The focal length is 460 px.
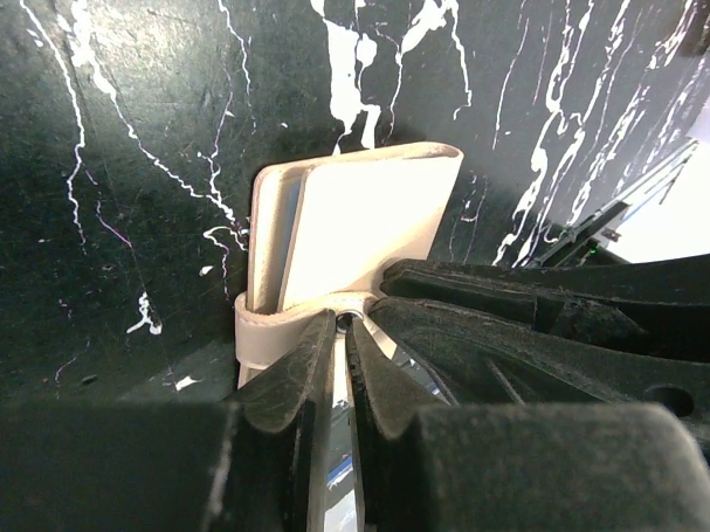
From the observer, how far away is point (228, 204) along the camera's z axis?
118 mm

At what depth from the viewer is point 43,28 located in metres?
0.072

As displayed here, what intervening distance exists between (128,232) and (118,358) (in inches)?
1.51

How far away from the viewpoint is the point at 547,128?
0.236m

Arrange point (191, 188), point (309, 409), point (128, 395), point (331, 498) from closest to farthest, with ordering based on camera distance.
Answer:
point (309, 409)
point (191, 188)
point (128, 395)
point (331, 498)

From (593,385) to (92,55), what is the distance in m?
0.131

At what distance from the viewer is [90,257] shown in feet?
0.324

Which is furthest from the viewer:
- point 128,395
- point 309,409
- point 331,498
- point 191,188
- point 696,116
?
point 696,116

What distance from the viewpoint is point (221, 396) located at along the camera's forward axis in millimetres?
162

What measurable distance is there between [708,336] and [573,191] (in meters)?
0.222

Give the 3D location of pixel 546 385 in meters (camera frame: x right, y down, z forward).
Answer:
(0.053, 0.033, 0.128)

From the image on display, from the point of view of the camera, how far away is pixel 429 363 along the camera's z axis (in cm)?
14.1

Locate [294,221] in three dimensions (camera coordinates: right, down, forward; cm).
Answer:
(-1.7, -1.2, 12.4)

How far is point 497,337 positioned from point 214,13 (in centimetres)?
10.4

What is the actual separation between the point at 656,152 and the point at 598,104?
0.252 metres

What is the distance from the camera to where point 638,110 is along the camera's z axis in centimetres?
33.4

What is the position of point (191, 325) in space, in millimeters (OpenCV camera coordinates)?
(-48, 17, 132)

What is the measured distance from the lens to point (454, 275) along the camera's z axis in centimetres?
14.6

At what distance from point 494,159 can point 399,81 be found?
0.296 feet

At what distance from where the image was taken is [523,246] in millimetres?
315

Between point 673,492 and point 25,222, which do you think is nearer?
point 673,492

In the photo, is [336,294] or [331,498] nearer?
[336,294]

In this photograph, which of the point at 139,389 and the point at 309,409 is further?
the point at 139,389
